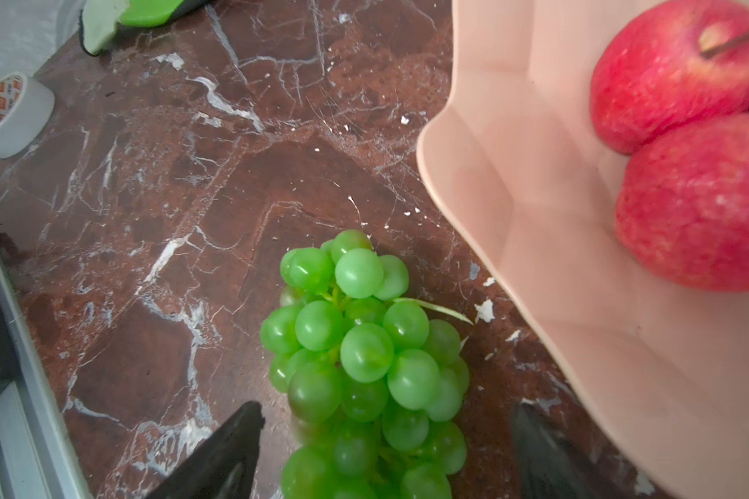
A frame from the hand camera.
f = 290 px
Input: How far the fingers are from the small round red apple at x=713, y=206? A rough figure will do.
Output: Distance is 12 centimeters.
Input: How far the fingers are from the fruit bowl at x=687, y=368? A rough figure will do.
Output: Distance is 10 centimeters.
